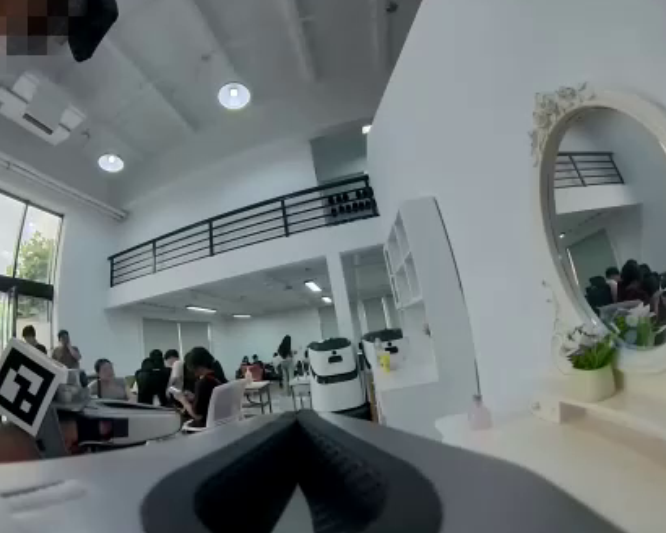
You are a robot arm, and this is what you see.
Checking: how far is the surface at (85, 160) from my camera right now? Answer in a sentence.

I'd estimate 13.5 feet.

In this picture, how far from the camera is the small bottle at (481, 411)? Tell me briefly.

Estimated at 2.2 feet.

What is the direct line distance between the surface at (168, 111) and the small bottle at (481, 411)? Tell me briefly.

About 21.4 feet.

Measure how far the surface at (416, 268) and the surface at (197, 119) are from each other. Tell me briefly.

Roughly 19.4 feet.

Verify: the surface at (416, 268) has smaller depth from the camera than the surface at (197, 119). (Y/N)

Y.

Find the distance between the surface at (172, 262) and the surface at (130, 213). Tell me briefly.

Close to 8.1 feet.

